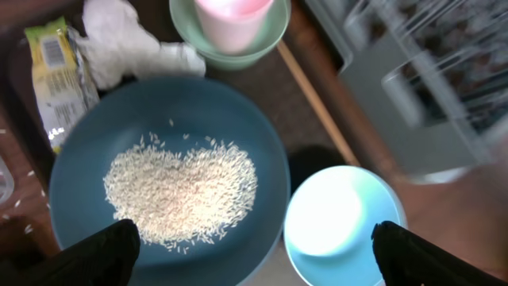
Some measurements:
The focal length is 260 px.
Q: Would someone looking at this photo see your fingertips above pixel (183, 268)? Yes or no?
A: Yes
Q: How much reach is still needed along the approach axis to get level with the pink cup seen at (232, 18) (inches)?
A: 6.5 inches
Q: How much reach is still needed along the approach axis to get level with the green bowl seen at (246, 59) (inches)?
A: 7.9 inches
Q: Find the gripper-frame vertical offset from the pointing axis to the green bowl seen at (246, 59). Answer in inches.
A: Up 1.3 inches
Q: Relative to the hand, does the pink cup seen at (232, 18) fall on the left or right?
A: Left
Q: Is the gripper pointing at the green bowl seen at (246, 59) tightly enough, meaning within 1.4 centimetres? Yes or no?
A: No
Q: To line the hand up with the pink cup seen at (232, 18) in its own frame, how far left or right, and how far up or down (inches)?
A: Left 0.8 inches; up 2.8 inches
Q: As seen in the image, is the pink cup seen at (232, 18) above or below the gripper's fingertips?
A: Above
